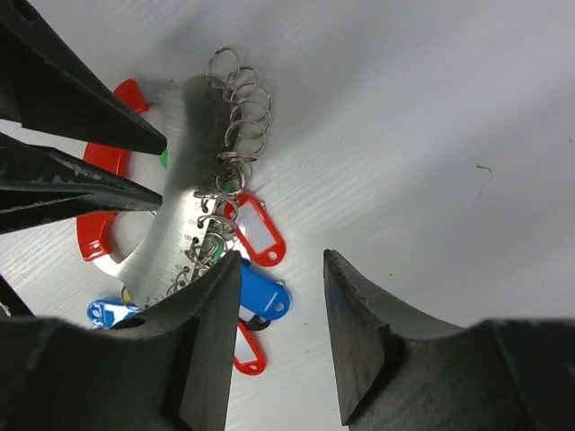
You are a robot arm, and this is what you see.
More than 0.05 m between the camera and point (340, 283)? yes
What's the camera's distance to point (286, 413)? 0.242 m
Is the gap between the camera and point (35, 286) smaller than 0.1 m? no
